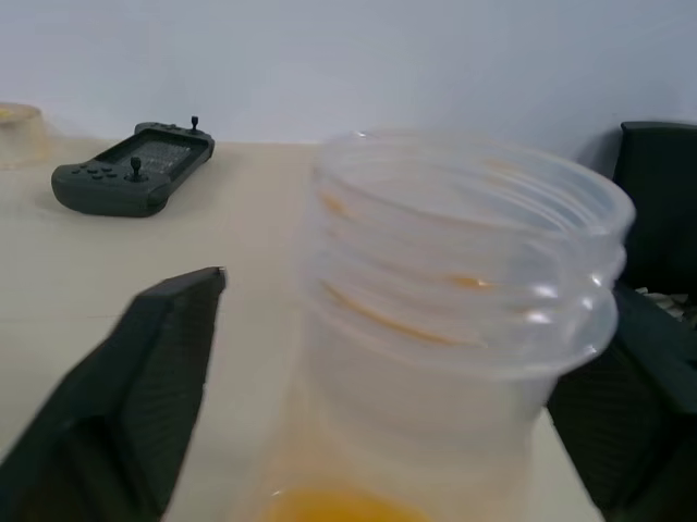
Relative to the camera, is point (x=97, y=198) nearer than point (x=567, y=427)? No.
Check whether the distance from the camera to point (x=180, y=126) is below 1000 mm. Yes.
So how far away from us is point (x=102, y=172) in this picture? (in millimeters) Tell me briefly. The range from the camera to point (x=102, y=172) is 423 mm.
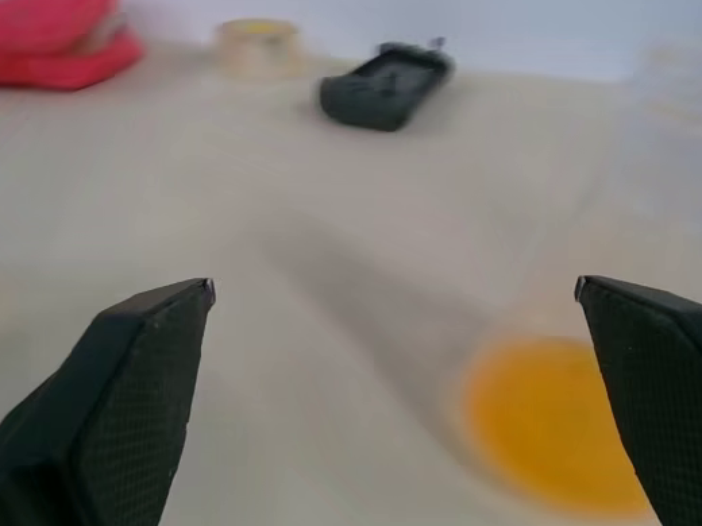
Relative to the camera, is point (x=47, y=395) nearer than point (x=336, y=105)? Yes.
Check whether the distance from the camera to point (x=685, y=461) is below 30 mm. No.
So how far away from us is point (x=408, y=413) in this picture? (in millimeters) Tell me briefly. The range from the camera to point (x=408, y=413) is 244 mm.
